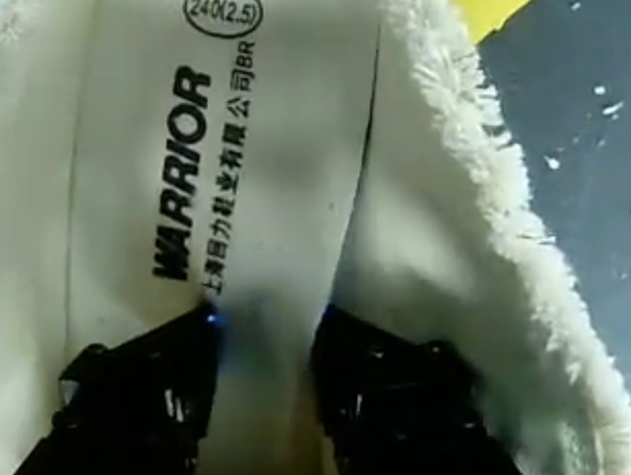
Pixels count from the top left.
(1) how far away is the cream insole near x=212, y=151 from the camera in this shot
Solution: about 94 millimetres
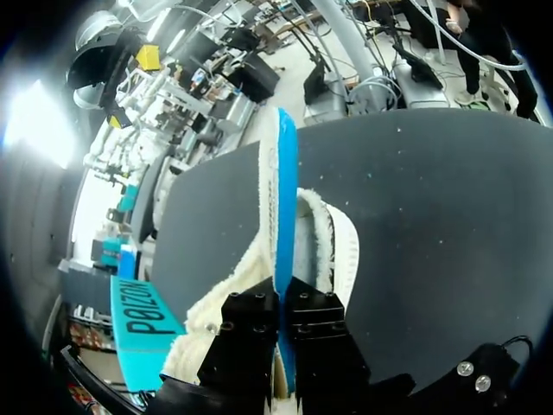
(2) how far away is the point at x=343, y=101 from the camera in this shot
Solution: about 799 millimetres
